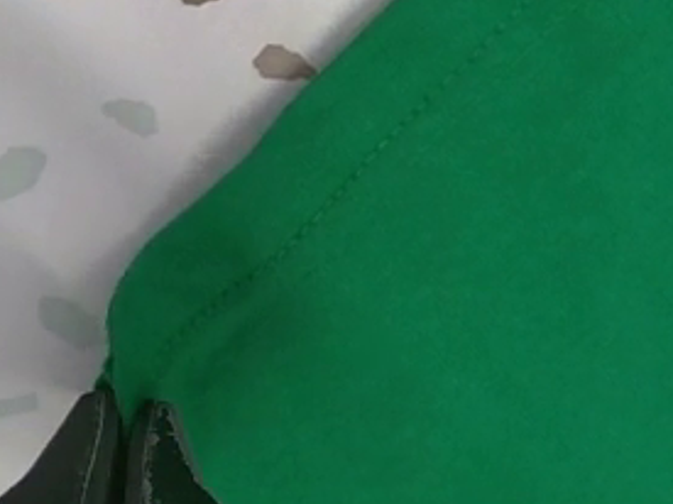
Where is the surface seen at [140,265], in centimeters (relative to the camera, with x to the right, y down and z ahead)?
(-3.0, 0.2, 14.5)

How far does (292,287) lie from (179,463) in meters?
0.047

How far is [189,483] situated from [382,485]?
0.073 meters

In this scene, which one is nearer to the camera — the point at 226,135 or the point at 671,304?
the point at 226,135

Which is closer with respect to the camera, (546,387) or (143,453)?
(143,453)

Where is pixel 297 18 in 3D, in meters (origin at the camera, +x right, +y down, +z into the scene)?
(-0.006, -0.033, 0.137)

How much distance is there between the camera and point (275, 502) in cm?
16.6

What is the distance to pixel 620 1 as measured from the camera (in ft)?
0.476

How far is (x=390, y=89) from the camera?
0.467ft

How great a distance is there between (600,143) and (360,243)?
39mm

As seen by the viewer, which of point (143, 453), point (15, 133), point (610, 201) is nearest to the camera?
point (143, 453)

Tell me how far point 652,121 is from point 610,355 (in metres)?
0.041

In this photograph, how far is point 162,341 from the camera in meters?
0.148

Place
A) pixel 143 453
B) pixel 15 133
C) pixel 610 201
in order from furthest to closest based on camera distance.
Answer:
pixel 610 201 > pixel 15 133 > pixel 143 453

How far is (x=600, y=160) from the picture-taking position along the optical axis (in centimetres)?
15.5

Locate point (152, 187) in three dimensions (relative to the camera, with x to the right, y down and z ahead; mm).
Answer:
(-28, -10, 142)

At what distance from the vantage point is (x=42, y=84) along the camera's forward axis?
13.2cm

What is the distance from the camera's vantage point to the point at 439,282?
0.157 metres

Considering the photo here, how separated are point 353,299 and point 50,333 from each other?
0.160 feet

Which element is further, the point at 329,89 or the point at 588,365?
the point at 588,365

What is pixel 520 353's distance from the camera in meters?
0.165

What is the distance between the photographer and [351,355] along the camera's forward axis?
0.159m

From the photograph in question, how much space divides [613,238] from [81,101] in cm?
8.6
